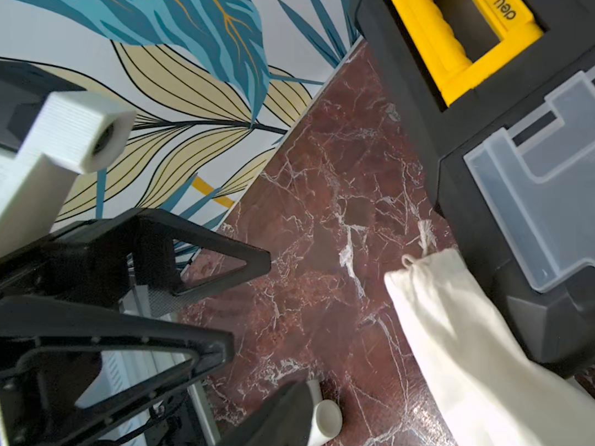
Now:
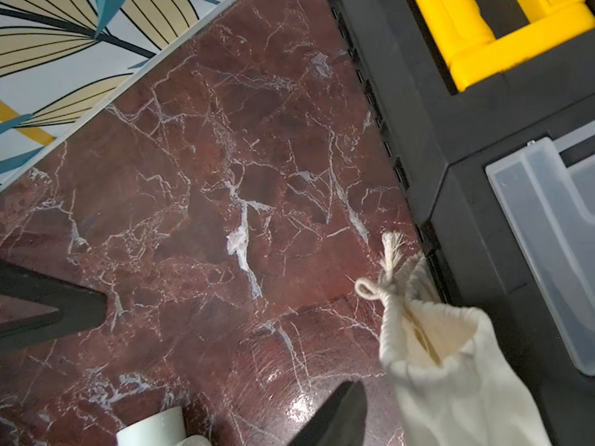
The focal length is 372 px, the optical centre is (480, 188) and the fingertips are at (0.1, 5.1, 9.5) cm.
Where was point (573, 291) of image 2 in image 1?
[525, 233]
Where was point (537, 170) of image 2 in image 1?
[497, 152]
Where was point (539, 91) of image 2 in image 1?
[499, 94]
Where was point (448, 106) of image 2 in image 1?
[438, 120]
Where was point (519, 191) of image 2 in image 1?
[486, 169]
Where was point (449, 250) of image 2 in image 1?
[451, 222]
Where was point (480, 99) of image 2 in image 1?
[459, 110]
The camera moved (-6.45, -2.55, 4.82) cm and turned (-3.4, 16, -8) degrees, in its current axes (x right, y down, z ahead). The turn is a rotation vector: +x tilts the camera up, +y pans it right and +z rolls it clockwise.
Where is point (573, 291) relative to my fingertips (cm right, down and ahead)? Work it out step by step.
In image 1: (525, 233)
Lens distortion: small
With the camera's turn undone = (525, 233) rotated by (3.4, -16, 8) degrees = (416, 209)
Shift in x = 416 - 573 = -157 px
Pixels from centre = 416 - 480 = -64 px
Depth = (focal length * move right - pixels from centre * move ahead) / shift = (372 * (-6.45) - (-64) * 4.82) / (-157) = (-2399.4 - (-308.48)) / (-157) = -2090.92 / (-157) = 13.3 cm
Right of the camera ≈ 3.3 cm
Down from the camera ≈ 3.4 cm
Offset = (right, down, depth) - fingertips = (3.3, 3.4, 13.3) - (0.1, 5.1, 9.5) = (3.2, -1.7, 3.8) cm
Between the fingers? no
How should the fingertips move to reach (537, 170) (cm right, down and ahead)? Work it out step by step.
In image 1: (497, 152)
Lens distortion: small
With the camera's turn undone = (497, 152) rotated by (3.4, -16, 8) degrees = (398, 124)
Shift in x = 398 - 537 = -139 px
Pixels from centre = 398 - 480 = -82 px
Depth = (focal length * move right - pixels from centre * move ahead) / shift = (372 * (-6.45) - (-82) * 4.82) / (-139) = (-2399.4 - (-395.24)) / (-139) = -2004.16 / (-139) = 14.4 cm
Right of the camera = (x - centre x) * depth / focal length = (537 - 480) * 14.4 / 372 = 2.2 cm
Down from the camera = (y - centre y) * depth / focal length = (170 - 188) * 14.4 / 372 = -0.7 cm
Offset = (right, down, depth) - fingertips = (2.2, -0.7, 14.4) - (0.1, 5.1, 9.5) = (2.1, -5.8, 4.9) cm
Between the fingers? no
